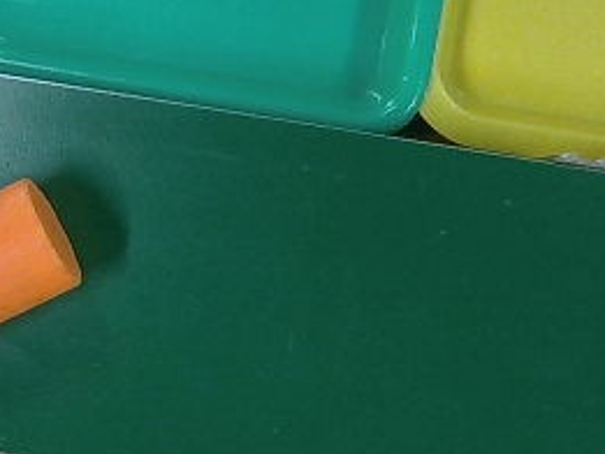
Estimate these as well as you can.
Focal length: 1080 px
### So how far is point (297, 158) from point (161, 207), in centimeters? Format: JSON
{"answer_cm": 5.8}

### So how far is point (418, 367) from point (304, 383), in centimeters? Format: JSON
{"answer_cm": 4.6}

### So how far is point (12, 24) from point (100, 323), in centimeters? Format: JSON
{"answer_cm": 15.1}

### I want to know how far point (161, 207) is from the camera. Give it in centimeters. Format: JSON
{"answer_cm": 42.8}

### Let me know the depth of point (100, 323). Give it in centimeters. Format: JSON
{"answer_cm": 42.8}

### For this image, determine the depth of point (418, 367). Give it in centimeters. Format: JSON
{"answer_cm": 43.3}

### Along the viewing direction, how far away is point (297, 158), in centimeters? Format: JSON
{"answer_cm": 43.0}

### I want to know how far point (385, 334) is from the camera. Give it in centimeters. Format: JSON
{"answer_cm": 43.2}

